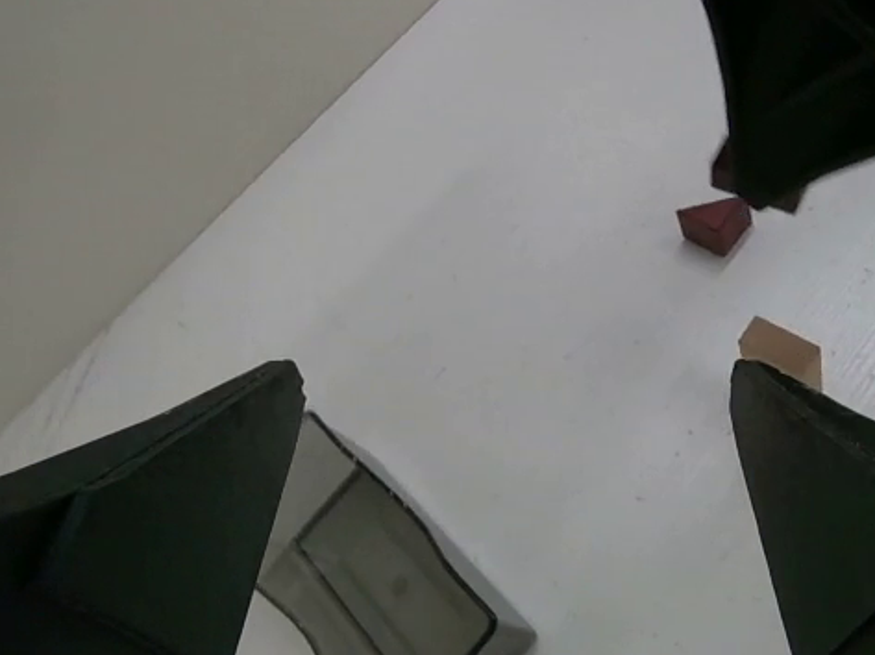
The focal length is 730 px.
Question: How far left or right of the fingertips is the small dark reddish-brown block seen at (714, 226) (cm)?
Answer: My estimate is 10.4 centimetres right.

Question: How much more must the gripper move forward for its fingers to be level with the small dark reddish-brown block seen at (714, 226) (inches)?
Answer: Close to 7.8 inches.

